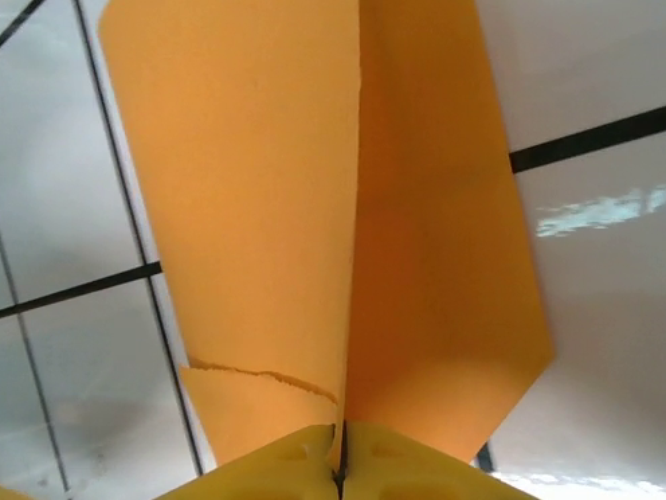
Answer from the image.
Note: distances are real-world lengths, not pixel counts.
Euclidean distance pixel (288,55) to pixel (637,320)	3 inches
viewer distance to pixel (220,100)	5 inches
depth reading for pixel (6,39)	8 inches
viewer distance to pixel (637,320)	4 inches
pixel (369,198) camera distance	4 inches
camera-to-pixel (143,109) distance	6 inches
farther of pixel (288,55) and pixel (583,96)	pixel (288,55)
